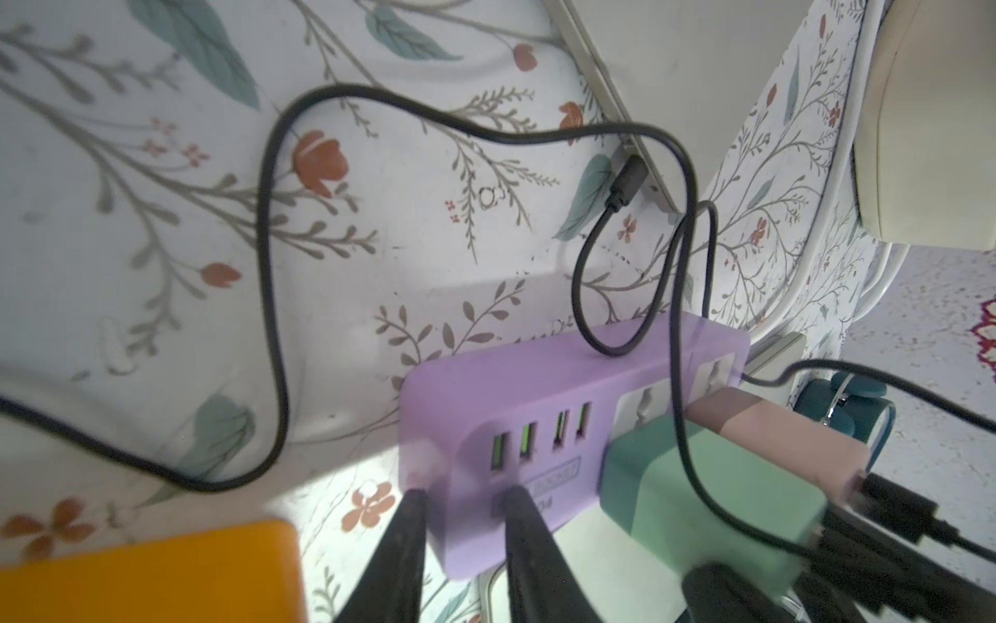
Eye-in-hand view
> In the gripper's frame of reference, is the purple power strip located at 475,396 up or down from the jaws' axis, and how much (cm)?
You'd move 2.9 centimetres up.
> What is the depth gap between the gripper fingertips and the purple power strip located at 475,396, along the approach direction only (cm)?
Estimated 0.8 centimetres.
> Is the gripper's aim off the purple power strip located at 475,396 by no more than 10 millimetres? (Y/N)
N.
